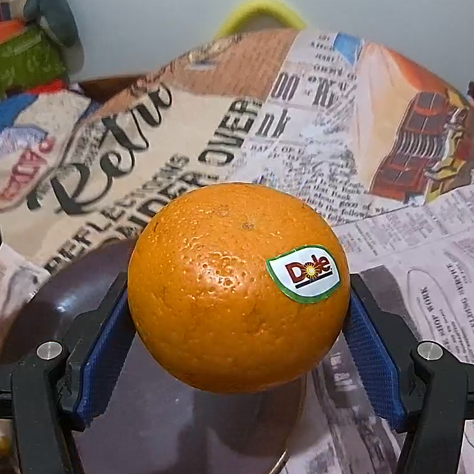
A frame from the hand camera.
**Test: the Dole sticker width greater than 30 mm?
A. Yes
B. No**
B. No

